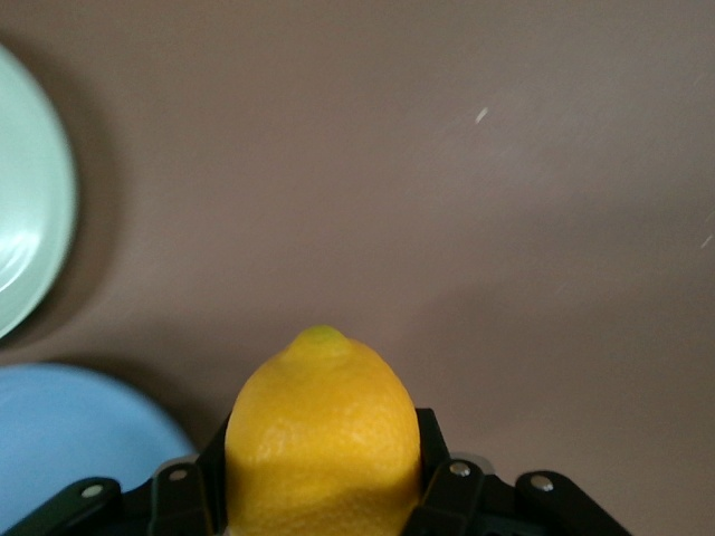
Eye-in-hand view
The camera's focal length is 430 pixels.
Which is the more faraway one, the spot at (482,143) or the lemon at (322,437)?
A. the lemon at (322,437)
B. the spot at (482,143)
B.

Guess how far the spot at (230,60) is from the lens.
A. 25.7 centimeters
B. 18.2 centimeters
A.

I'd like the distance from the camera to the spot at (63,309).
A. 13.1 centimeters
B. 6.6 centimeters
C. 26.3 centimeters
C.

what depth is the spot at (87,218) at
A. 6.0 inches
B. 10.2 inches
B.

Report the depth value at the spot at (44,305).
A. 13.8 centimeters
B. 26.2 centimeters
B.

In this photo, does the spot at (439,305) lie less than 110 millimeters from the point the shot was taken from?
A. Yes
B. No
B.

